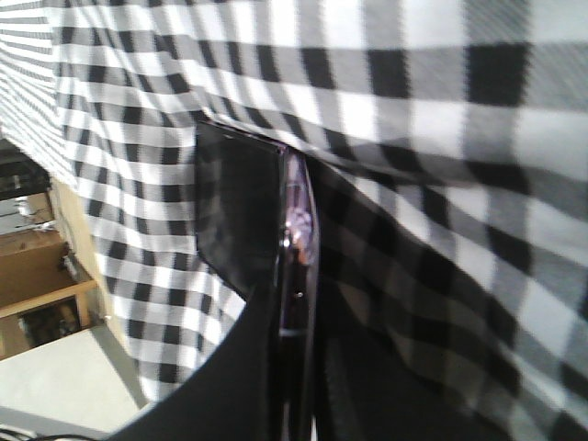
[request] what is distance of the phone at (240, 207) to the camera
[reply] approximately 181 millimeters
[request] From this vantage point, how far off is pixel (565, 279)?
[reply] approximately 91 millimeters
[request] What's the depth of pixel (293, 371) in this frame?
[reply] approximately 92 millimeters
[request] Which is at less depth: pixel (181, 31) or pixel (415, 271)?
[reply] pixel (415, 271)
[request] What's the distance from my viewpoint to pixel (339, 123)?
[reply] approximately 113 millimeters
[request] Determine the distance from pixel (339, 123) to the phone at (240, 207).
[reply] approximately 78 millimeters
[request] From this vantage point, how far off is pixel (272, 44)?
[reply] approximately 119 millimeters
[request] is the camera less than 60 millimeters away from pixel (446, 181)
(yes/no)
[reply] no
